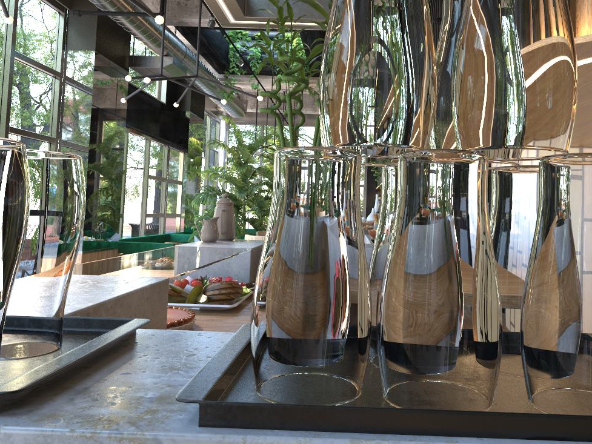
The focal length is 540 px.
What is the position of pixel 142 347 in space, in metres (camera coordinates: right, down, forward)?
(-0.17, 0.14, 0.62)

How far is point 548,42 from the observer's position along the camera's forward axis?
40cm

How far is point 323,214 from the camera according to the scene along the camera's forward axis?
44 centimetres

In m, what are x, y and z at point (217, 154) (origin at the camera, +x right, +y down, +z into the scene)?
(-2.11, -1.84, 14.76)

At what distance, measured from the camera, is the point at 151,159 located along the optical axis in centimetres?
1015

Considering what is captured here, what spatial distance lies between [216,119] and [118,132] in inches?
272

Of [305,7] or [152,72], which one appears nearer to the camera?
[305,7]

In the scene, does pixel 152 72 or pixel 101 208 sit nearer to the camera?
pixel 101 208

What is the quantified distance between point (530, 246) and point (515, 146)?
0.15 meters

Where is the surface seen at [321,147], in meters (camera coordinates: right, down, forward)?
(0.02, -0.06, 0.44)

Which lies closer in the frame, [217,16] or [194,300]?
[194,300]

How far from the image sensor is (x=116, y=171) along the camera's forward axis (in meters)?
7.66

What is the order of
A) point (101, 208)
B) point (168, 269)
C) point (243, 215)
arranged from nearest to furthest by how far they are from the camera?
point (168, 269), point (101, 208), point (243, 215)

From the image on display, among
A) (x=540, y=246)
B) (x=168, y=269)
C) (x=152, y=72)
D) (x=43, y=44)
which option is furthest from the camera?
(x=152, y=72)

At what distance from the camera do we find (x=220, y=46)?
940 centimetres

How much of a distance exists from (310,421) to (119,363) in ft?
0.82

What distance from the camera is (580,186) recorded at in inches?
16.0

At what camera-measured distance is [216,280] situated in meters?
1.85

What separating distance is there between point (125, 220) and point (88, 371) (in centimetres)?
903

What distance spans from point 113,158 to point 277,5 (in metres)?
5.87

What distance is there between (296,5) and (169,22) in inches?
220

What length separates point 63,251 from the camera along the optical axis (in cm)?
58

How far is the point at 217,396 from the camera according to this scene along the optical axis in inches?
17.8
